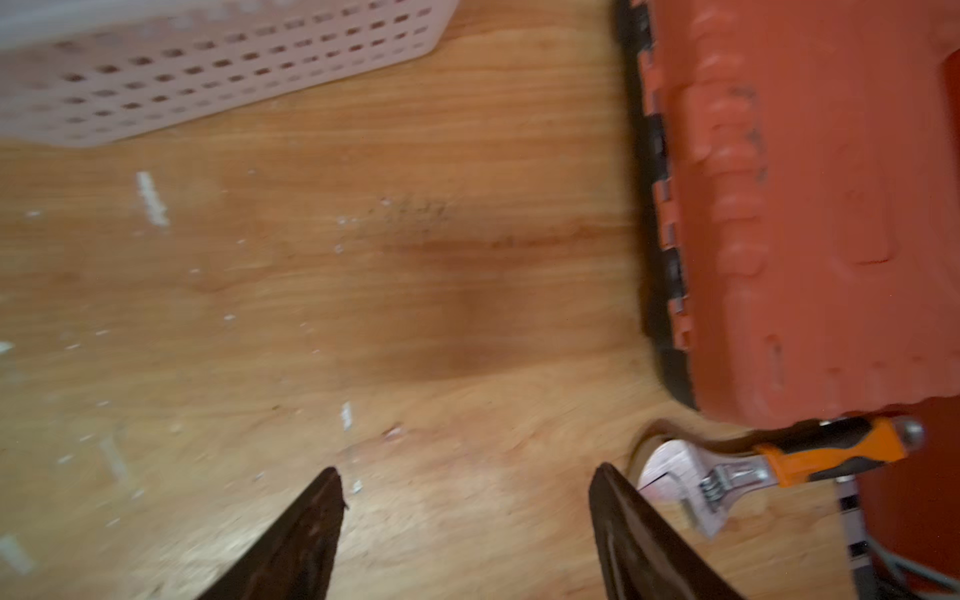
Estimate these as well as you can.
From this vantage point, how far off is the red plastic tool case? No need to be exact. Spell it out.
sixteen centimetres
